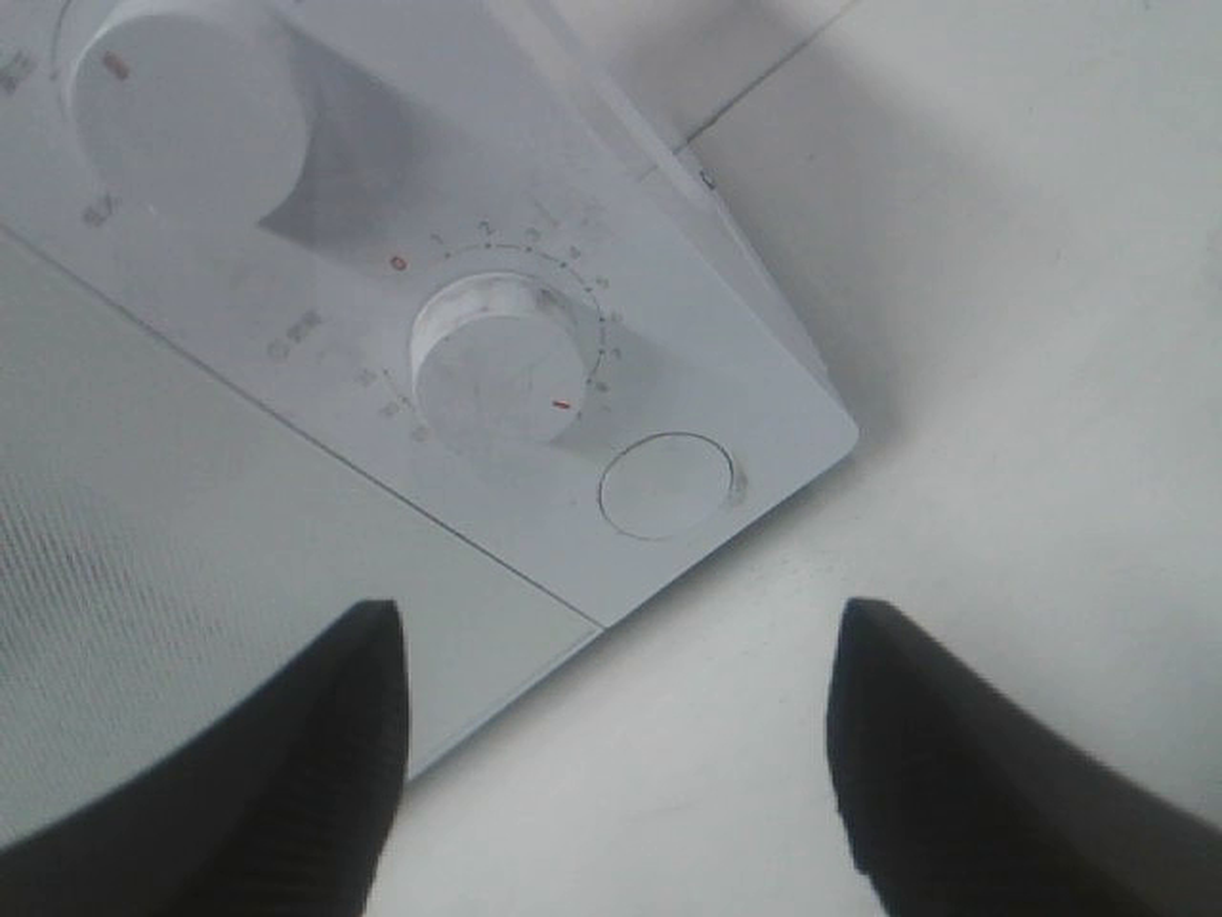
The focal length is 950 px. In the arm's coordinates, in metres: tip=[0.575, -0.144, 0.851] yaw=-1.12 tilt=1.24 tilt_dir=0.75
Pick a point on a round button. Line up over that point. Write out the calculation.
Round button: pixel (665, 484)
Spot straight below the gripper: (985, 898)
Gap right in the picture ~ -0.038 m
Gap up in the picture ~ 0.096 m
Picture right, in the arm's axes = (cos(yaw), sin(yaw)) = (cos(-1.12), sin(-1.12)) = (0.436, -0.900)
Picture up, in the arm's axes = (-sin(yaw), cos(yaw)) = (0.900, 0.436)
Move = gap right * picture right + gap up * picture up = -0.038 * (0.436, -0.900) + 0.096 * (0.900, 0.436) = (0.070, 0.076) m
Goal = tip + move = (0.575, -0.144) + (0.070, 0.076) = (0.645, -0.068) m
Length of the move = sqrt(0.070**2 + 0.076**2) = 0.103 m
Lined up before the move (within 0.02 m)? 0.103 >= 0.02, so no
